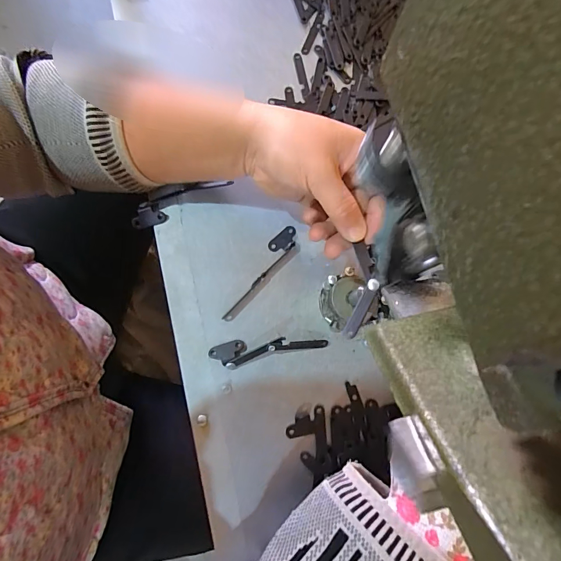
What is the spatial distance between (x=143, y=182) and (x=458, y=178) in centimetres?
28.1

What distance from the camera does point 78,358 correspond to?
345 millimetres

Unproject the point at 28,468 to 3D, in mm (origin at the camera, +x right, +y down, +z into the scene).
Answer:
(-158, 118, 236)

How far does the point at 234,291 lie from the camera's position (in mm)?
325

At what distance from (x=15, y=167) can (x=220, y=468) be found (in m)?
0.286

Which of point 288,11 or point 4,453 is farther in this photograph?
point 288,11

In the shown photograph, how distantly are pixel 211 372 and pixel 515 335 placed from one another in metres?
0.267

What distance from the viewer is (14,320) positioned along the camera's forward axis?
26.5cm

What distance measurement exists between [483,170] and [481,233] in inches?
0.48

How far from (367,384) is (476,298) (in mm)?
247

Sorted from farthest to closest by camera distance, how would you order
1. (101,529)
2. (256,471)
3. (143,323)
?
(143,323), (101,529), (256,471)

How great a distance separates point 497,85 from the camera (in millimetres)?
62

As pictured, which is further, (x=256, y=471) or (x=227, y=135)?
(x=256, y=471)

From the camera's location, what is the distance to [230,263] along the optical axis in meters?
0.329

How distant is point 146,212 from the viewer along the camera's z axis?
327 millimetres

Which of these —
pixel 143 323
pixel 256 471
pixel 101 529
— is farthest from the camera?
pixel 143 323

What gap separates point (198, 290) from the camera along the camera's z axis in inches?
12.74

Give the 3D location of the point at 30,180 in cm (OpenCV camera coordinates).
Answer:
(-20.8, -8.3, 31.4)

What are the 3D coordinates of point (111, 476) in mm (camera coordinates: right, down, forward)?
(-172, 199, 383)

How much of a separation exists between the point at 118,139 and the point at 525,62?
0.279 metres

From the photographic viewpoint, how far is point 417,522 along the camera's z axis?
21.7 centimetres

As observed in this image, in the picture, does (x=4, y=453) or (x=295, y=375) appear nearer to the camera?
(x=4, y=453)

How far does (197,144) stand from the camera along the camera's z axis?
0.279 metres
